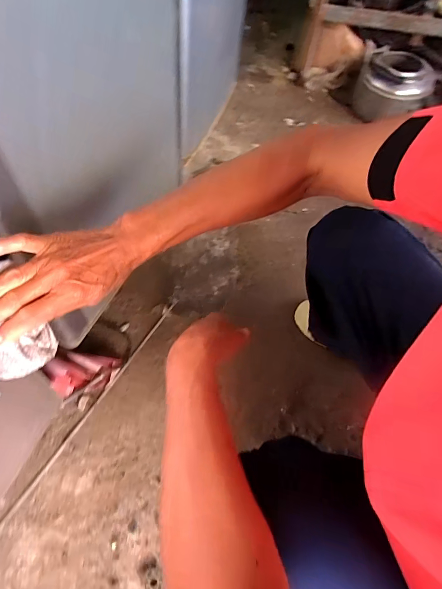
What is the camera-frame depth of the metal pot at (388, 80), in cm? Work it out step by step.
Edges: (354, 84), (435, 84)
Physical span across the line of sight ≈ 28.9 cm
Span in the image = 435 - 354 = 81 px
Focal length ≈ 330 px
Distance = focal length × physical span / span in the image = 330 × 28.9 / 81 = 117.7 cm
